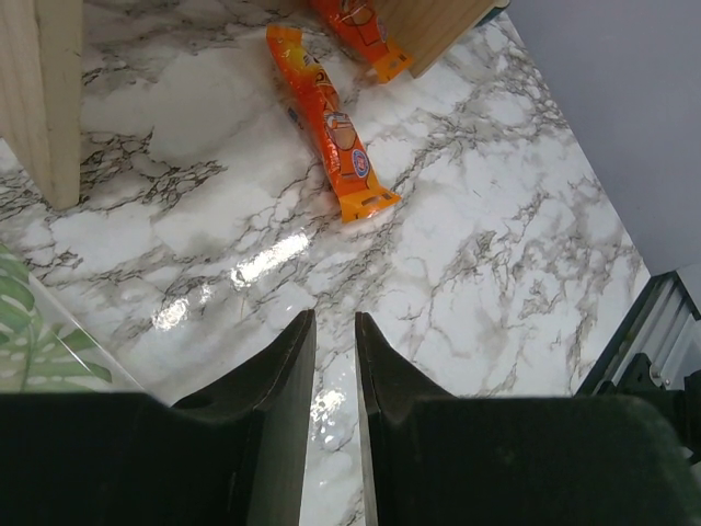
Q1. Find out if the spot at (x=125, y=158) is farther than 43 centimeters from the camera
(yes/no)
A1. No

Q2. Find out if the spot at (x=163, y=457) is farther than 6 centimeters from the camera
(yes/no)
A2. No

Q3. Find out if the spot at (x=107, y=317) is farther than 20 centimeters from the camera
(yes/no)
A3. Yes

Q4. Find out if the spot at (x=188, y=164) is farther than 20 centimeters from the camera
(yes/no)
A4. Yes

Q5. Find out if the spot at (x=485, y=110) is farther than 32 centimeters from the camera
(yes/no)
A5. Yes

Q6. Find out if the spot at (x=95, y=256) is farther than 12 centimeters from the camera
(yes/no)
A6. Yes

